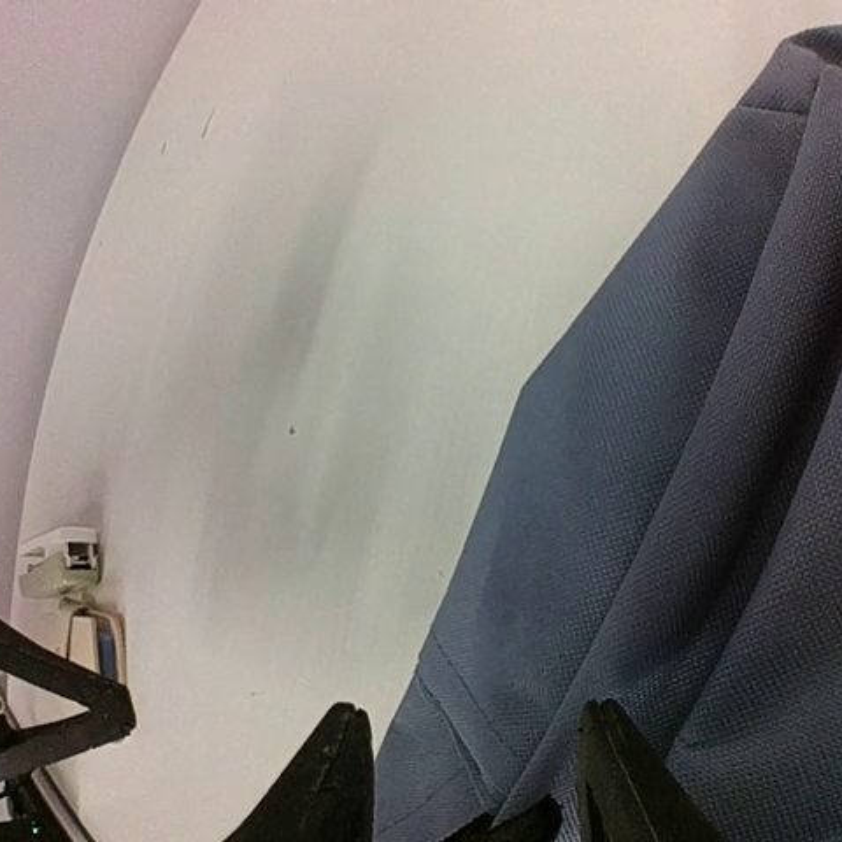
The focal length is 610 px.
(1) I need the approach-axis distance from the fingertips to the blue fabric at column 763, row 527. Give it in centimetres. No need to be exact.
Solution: 2
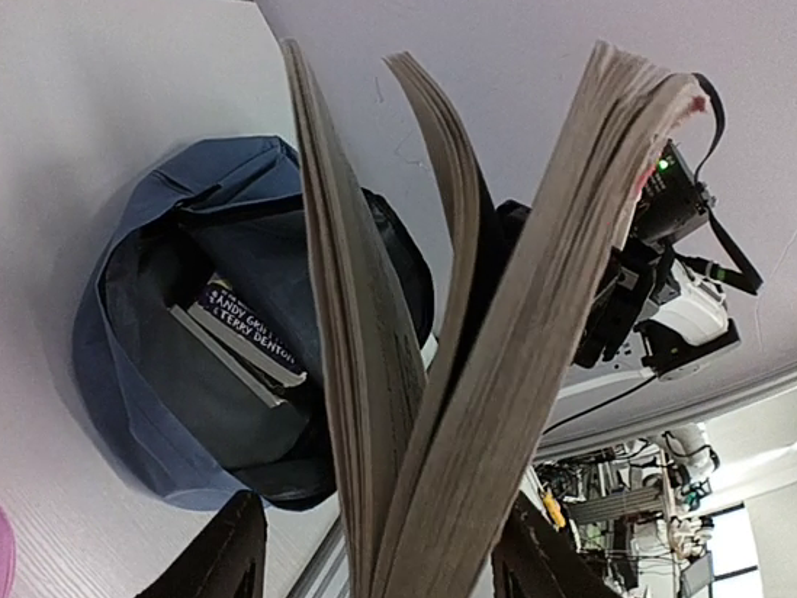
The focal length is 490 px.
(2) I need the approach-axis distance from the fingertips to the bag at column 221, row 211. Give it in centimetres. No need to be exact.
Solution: 35
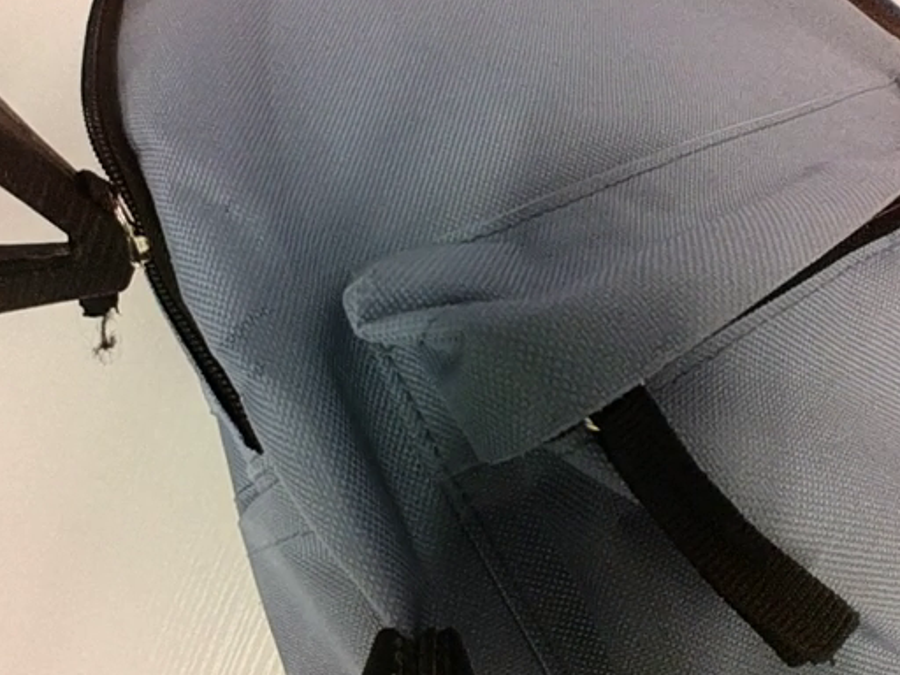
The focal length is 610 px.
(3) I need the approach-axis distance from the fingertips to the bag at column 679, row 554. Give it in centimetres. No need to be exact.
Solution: 4
